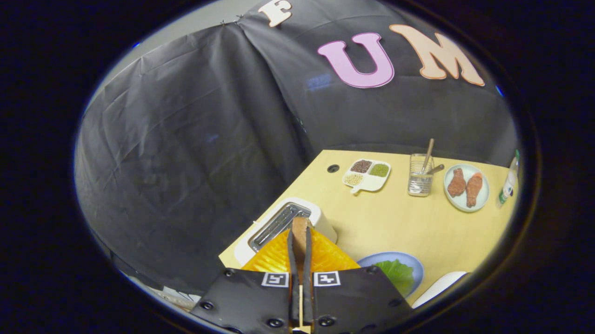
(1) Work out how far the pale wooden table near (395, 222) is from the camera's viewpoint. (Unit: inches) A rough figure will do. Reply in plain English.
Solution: The pale wooden table near (395, 222) has a depth from the camera of 13 in.
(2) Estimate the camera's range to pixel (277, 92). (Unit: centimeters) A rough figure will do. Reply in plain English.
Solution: In camera coordinates, pixel (277, 92) has a depth of 83 cm.
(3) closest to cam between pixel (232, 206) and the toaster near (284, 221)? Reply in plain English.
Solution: Between pixel (232, 206) and the toaster near (284, 221), the one that comes first in depth is the toaster near (284, 221).
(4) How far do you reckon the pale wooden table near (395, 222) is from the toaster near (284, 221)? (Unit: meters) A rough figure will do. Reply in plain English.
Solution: The distance of the pale wooden table near (395, 222) from the toaster near (284, 221) is about 0.30 m.
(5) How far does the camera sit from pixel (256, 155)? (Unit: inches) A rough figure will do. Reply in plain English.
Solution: The distance between the lens and pixel (256, 155) is 32 in.
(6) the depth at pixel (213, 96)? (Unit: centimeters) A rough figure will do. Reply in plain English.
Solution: Pixel (213, 96) appears at a camera distance of 63 cm.
